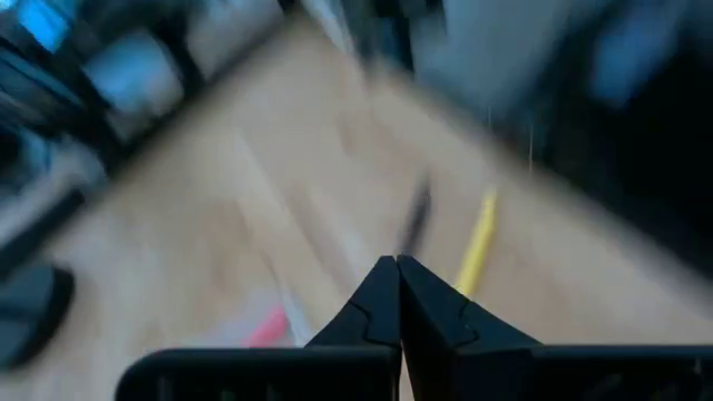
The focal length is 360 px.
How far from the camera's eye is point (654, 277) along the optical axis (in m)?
0.228

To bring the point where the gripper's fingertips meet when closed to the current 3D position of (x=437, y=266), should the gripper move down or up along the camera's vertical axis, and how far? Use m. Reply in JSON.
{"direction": "down", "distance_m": 0.031}

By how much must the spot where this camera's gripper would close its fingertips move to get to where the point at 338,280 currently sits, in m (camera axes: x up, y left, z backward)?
(-0.049, 0.029, -0.215)

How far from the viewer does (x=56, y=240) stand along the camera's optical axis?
0.577 metres

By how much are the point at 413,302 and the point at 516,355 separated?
0.136 feet

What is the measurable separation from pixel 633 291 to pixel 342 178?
0.845 feet

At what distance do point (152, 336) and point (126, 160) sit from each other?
0.316m

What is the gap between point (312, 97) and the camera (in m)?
0.463

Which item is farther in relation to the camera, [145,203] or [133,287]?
[145,203]

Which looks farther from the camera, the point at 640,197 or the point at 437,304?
the point at 640,197

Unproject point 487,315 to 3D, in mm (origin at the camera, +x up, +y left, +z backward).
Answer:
(-21, -24, -69)

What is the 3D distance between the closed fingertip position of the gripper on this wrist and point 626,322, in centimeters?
20.2

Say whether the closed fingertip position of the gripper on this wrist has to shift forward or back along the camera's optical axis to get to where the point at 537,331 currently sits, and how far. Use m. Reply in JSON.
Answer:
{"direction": "forward", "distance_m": 0.132}

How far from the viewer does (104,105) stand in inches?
20.55

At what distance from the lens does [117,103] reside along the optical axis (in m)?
0.556

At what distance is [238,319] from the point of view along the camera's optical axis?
351 mm

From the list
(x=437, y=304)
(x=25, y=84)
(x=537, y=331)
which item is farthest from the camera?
(x=25, y=84)

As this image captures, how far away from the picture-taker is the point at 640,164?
258 mm

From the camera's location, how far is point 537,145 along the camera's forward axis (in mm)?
296

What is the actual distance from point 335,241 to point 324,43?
309 mm

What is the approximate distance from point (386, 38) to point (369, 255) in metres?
0.288

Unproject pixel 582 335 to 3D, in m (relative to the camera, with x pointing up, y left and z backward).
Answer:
(-0.084, -0.143, -0.230)

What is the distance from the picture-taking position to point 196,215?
454mm

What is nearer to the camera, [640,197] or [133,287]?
[640,197]

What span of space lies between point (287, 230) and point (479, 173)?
0.198 metres

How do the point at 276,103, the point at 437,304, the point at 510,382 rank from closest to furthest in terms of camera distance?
1. the point at 510,382
2. the point at 437,304
3. the point at 276,103

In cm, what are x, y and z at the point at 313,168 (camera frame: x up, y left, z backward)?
(4.0, 5.1, -40.3)
